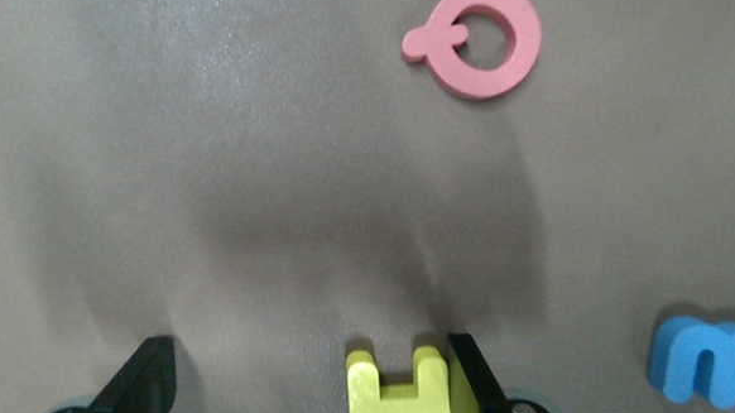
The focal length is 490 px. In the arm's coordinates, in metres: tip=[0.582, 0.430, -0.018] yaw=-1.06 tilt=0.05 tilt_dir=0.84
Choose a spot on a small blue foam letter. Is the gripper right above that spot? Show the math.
Small blue foam letter: at (697, 355)
Where the gripper would land: (310, 342)
Offset right in the picture ≈ 0.115 m
Offset up in the picture ≈ 0.004 m
Picture right, in the arm's axes = (cos(yaw), sin(yaw)) = (cos(-1.06), sin(-1.06)) = (0.489, -0.872)
Picture up, in the arm's axes = (-sin(yaw), cos(yaw)) = (0.872, 0.489)
Move = offset right × picture right + offset up × picture up = 0.115 × (0.489, -0.872) + 0.004 × (0.872, 0.489) = (0.060, -0.098) m
Goal = tip + move = (0.582, 0.430) + (0.060, -0.098) = (0.642, 0.332) m
Distance to move = √(0.060² + (-0.098)²) = 0.115 m
Lined up (within 0.02 m)? 0.115 ≥ 0.02, so no
